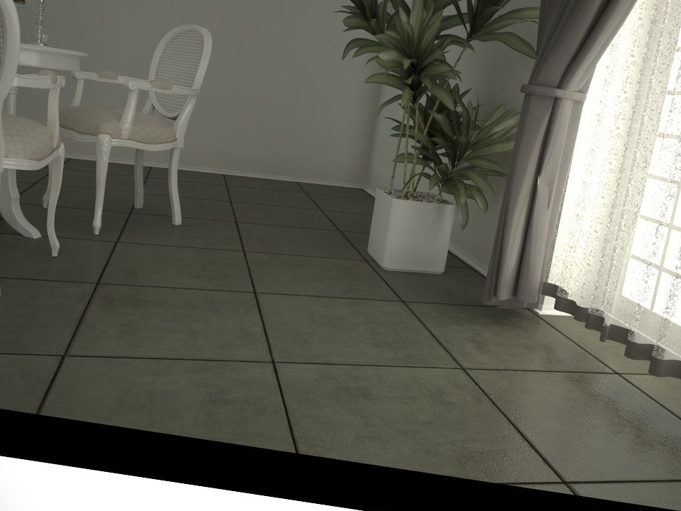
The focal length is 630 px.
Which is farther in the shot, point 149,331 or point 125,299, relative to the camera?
point 125,299

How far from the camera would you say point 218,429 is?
1.53 metres

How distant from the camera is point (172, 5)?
4798 mm

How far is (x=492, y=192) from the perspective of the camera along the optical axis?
2833mm

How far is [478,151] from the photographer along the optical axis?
295cm

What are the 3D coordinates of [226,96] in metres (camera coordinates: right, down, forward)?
(-0.95, -1.31, 5.09)

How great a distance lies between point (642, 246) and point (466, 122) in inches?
40.9

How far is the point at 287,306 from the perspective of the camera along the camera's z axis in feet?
7.84

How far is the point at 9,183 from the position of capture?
2722 millimetres

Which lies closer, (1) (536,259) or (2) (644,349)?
(2) (644,349)

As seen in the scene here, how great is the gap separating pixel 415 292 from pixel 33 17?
378cm

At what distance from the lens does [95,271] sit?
246 centimetres

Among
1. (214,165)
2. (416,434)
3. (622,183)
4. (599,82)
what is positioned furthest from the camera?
(214,165)

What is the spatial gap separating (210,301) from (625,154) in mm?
1569

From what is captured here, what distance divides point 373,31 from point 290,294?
1288 mm

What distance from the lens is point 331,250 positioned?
3291 millimetres

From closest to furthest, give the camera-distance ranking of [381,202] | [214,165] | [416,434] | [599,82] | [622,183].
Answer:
[416,434], [622,183], [599,82], [381,202], [214,165]

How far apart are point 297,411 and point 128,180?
10.4 feet

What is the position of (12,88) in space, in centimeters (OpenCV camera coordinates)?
(-140, -71, 262)

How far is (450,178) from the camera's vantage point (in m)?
2.99

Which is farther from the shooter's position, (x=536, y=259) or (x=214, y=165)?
(x=214, y=165)

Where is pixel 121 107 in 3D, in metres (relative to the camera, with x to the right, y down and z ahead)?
(-1.76, -1.18, 4.94)

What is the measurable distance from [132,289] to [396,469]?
121 cm
